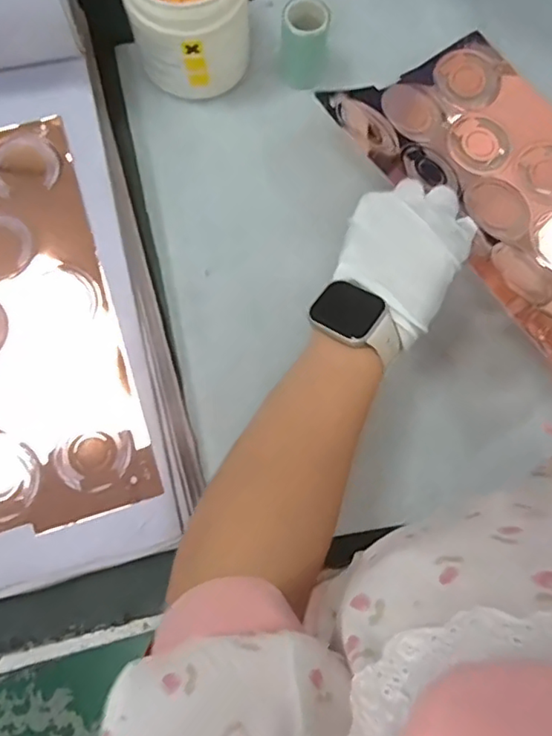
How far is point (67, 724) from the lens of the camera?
110.9 cm

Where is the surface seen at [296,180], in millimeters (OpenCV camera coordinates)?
(17, -157, 468)

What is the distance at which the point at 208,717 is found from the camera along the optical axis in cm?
20.0

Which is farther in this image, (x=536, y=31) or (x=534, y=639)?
(x=536, y=31)

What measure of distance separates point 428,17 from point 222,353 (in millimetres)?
365

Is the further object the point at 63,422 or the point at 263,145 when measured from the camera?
the point at 263,145

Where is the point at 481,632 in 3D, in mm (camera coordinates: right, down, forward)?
(64, 81, 180)

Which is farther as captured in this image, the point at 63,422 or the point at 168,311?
the point at 168,311

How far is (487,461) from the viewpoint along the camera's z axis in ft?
1.437

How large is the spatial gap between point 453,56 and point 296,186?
0.195 m

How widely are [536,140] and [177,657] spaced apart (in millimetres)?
488

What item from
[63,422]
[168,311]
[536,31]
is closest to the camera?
[63,422]

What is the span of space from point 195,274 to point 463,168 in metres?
0.248

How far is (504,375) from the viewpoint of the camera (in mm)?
446

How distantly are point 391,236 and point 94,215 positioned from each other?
0.755ft

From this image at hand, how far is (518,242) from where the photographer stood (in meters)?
0.471

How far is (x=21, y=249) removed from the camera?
43.4 cm

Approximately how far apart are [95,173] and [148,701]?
372 mm

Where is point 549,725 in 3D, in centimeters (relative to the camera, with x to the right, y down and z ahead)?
(7.0, 9.0, 14.9)

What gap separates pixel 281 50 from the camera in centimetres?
48.4

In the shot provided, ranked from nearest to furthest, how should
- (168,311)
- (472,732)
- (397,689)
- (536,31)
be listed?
(472,732) → (397,689) → (168,311) → (536,31)

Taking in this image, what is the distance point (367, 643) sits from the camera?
19.9cm

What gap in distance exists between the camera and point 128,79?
488mm
